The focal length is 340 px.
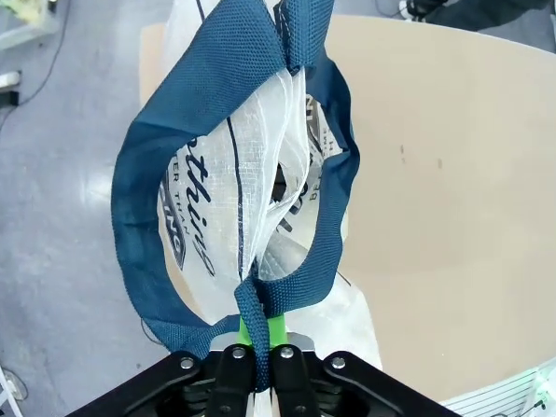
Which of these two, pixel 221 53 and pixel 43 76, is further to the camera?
pixel 43 76

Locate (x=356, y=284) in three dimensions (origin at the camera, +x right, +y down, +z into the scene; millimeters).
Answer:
(104, 99, 428)

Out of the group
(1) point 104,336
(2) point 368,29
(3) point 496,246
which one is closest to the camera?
(2) point 368,29

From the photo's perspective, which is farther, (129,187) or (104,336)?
(104,336)

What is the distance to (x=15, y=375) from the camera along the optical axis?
1322 mm

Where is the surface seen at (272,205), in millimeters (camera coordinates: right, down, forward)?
(-2, -1, 132)

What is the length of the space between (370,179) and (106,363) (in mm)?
1504

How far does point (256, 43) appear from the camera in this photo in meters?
0.105

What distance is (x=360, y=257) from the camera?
16.63 inches

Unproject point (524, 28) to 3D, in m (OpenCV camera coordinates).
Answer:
(1.307, -0.949, 1.249)

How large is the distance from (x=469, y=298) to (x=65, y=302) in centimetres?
152.3

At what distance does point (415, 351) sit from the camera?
1.489 ft

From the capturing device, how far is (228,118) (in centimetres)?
12.6

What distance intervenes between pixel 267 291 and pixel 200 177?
5.5 centimetres

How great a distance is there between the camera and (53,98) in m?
1.147

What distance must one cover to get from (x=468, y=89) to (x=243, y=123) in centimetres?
40.3

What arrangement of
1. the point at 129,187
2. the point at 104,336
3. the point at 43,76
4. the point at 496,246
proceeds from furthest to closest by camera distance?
the point at 104,336 > the point at 43,76 > the point at 496,246 > the point at 129,187

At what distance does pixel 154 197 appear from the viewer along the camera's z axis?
15.7 cm

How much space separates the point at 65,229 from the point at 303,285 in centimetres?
141.3

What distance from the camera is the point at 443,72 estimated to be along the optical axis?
1.262ft

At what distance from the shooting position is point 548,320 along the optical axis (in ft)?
1.528

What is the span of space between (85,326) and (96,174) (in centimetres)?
68.9

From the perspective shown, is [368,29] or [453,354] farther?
[453,354]
